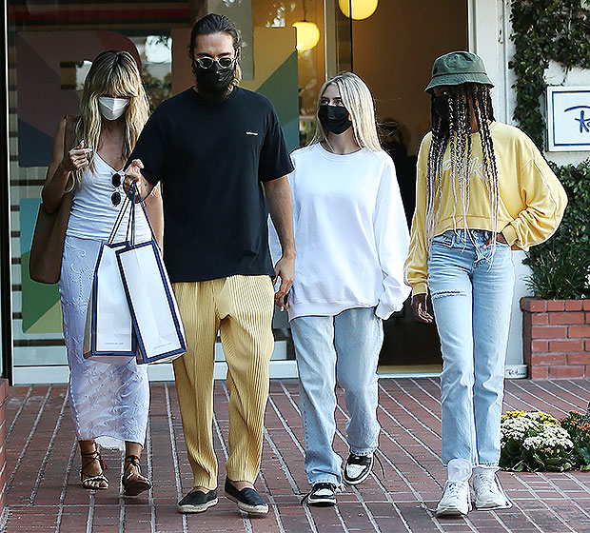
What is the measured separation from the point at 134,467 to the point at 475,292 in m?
1.85

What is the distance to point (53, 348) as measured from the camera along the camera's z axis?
16.6m

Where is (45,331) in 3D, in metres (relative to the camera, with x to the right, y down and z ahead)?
(-1.94, 0.51, 16.58)

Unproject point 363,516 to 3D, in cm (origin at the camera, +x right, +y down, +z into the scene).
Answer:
(30, 108, 924)

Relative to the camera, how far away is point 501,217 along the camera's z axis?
9281 mm

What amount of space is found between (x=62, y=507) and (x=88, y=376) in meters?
0.84

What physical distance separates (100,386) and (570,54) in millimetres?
7137

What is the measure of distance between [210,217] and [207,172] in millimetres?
193

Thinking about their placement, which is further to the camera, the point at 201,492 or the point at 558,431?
the point at 558,431

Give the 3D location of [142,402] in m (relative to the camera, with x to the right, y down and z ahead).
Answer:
(-0.74, 0.66, 10.34)

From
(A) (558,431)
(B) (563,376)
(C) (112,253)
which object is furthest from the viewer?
(B) (563,376)

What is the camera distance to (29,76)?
1631 centimetres

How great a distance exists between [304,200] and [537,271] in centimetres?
673

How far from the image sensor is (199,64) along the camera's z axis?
29.4 ft

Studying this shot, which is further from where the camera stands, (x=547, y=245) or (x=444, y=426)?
(x=547, y=245)

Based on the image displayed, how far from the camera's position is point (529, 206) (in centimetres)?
929

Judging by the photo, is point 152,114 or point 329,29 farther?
point 329,29

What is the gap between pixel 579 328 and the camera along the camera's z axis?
52.5 ft

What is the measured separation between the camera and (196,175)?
9.09m

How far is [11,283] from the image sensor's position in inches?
651

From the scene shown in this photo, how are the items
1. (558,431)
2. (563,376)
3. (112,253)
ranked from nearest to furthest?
1. (112,253)
2. (558,431)
3. (563,376)

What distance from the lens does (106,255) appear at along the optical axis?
29.6 feet

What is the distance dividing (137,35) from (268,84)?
42.6 inches
